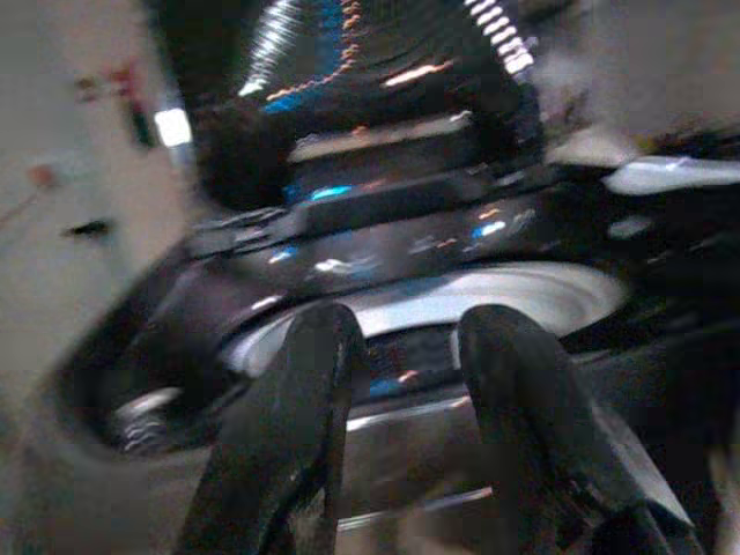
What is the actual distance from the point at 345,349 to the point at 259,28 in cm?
62.7

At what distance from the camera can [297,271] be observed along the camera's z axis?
63.4cm

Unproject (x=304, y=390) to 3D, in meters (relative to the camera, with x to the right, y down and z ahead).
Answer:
(-0.010, 0.016, 0.069)

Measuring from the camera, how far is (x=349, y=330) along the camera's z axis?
0.300ft

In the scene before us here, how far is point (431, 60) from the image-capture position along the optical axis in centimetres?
63.0

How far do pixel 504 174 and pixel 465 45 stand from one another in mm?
182

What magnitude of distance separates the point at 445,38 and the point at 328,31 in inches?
6.05

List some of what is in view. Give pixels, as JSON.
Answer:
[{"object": "lit control panel", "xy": [382, 231]}]

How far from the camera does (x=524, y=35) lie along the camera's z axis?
638mm

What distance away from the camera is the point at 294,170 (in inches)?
25.43

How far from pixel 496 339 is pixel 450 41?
63.5 cm

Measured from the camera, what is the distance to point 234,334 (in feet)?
1.793

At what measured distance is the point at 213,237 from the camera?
0.615 meters

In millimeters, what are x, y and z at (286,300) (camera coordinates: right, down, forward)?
(-112, 27, 611)

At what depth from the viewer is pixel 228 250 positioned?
62.1 cm

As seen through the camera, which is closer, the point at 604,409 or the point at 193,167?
the point at 604,409

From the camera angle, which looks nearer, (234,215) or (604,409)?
(604,409)

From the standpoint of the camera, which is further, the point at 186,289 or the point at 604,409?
the point at 186,289
